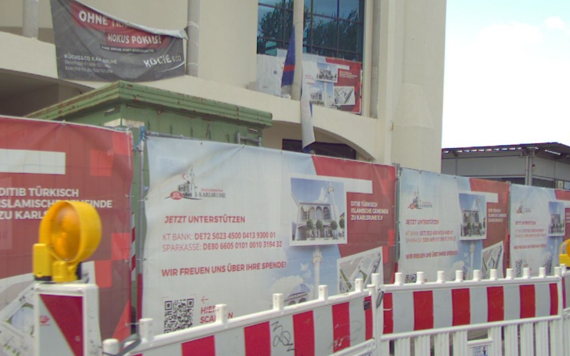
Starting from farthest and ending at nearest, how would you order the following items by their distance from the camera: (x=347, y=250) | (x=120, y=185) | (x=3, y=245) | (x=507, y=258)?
1. (x=507, y=258)
2. (x=347, y=250)
3. (x=120, y=185)
4. (x=3, y=245)

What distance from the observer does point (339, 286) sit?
5442 mm

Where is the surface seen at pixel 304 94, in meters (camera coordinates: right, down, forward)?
(0.51, -2.34, 16.84)

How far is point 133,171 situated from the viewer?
3.74 meters

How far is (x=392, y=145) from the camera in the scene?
21634 millimetres

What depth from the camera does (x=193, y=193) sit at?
4123mm

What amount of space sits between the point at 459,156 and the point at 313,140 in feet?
55.7

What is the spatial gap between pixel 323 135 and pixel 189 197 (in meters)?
15.6

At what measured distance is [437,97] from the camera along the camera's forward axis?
24409 millimetres

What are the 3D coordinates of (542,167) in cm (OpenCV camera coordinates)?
(1346, -46, 3217)

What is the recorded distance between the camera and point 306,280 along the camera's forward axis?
16.5 feet

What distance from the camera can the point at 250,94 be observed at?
1514 centimetres

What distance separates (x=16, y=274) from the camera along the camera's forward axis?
3.07 m

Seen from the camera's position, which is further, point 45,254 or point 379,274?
point 379,274

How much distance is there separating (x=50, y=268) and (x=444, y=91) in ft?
76.7

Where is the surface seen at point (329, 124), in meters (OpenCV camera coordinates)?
(1.32, -1.60, 17.89)

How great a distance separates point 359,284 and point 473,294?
2.90 meters

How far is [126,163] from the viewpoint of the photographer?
3.62m

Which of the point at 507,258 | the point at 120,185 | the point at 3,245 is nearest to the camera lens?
the point at 3,245

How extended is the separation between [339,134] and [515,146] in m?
16.9

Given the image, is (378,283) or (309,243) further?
(378,283)

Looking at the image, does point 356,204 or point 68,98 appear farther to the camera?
point 68,98

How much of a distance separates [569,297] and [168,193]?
3.49 metres
